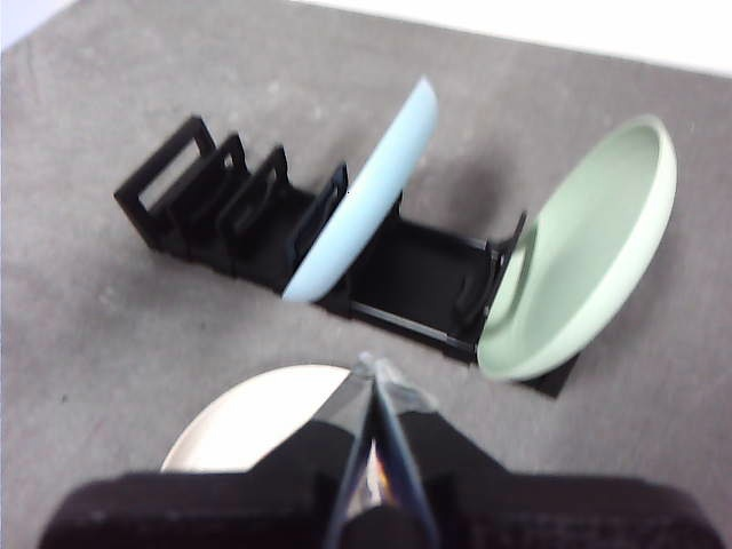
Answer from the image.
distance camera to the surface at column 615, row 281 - 10.3 in.
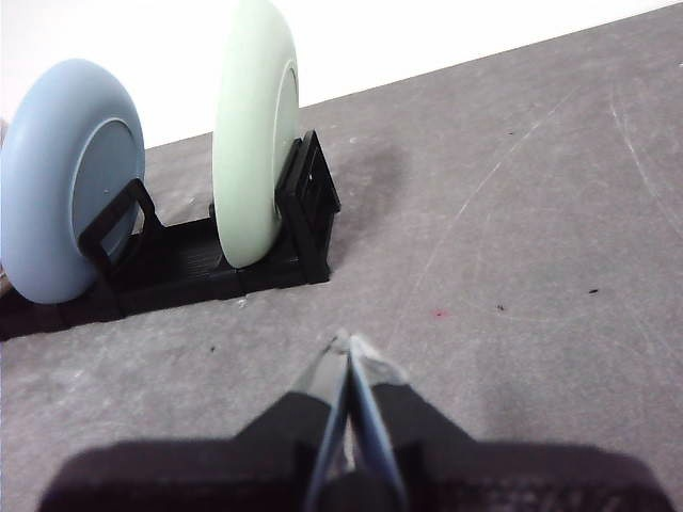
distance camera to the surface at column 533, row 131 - 18.3 in.
